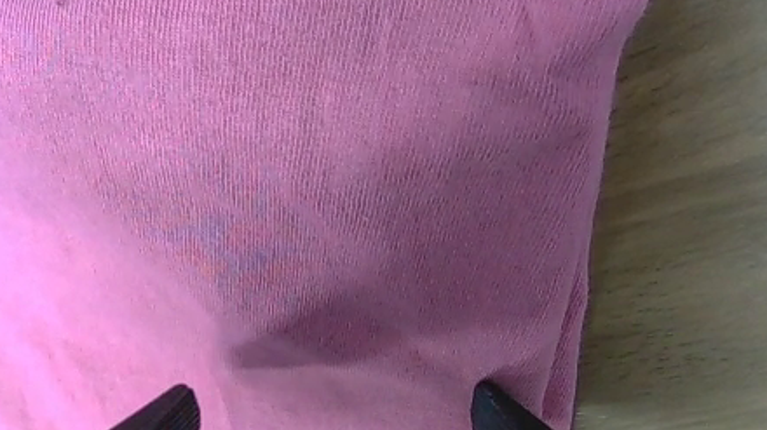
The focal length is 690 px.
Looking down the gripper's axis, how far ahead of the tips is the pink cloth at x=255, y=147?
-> 15 mm
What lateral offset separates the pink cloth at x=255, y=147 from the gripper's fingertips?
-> left: 11 mm
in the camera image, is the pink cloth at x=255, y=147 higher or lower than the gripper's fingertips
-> higher
